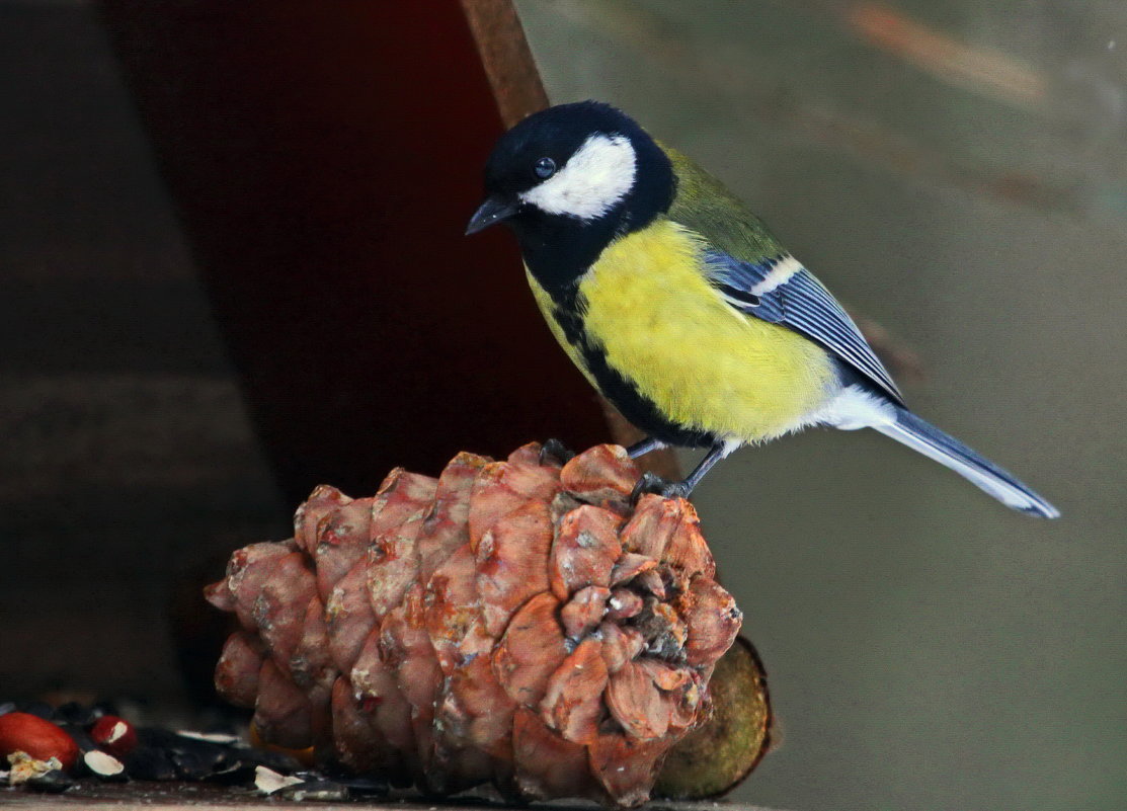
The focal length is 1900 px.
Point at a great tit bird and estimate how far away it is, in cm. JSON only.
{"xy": [692, 300], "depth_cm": 36.5}
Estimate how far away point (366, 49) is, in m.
0.34
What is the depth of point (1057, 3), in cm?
45.6
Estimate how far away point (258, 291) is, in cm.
36.0
